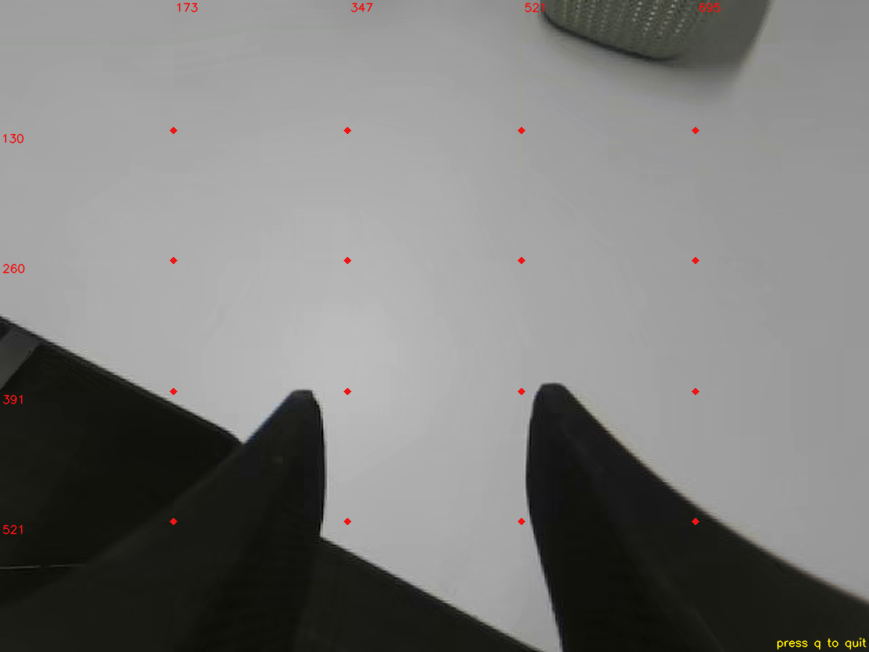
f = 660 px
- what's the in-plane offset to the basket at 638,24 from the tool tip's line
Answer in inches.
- 6.0 inches right / 2.2 inches up.
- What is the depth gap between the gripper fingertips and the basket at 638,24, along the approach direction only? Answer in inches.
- 15.7 inches.
